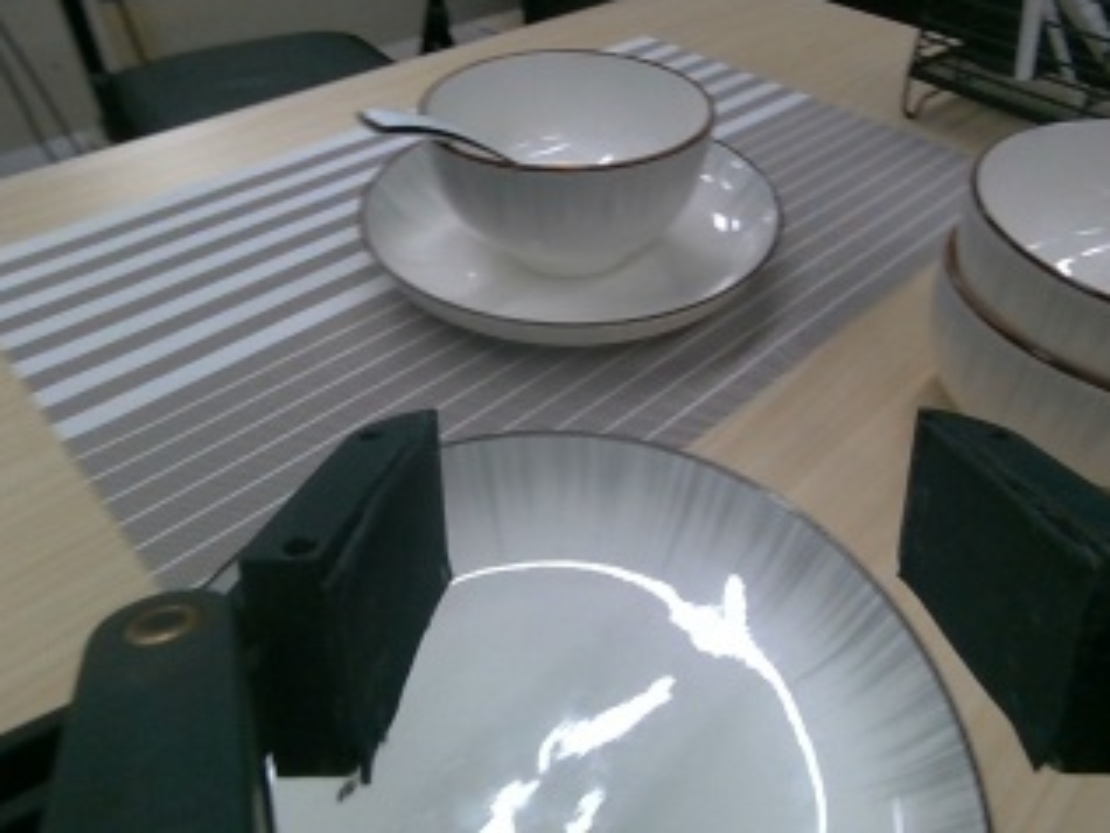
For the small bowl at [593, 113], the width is 3.9 in.
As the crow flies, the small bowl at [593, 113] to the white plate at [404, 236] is 4.0 in.
